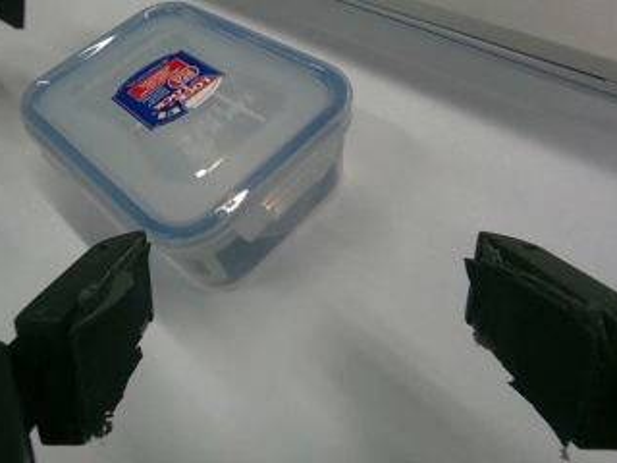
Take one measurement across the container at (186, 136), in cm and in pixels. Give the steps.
Actual span ≈ 12.2 cm
Edge pixels: (106, 33), (304, 217)
Span in pixels = √((304 - 106)² + (217 - 33)²) = 270 px
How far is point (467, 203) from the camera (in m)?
0.17
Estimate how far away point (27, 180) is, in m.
0.23
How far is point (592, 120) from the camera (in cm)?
18.3
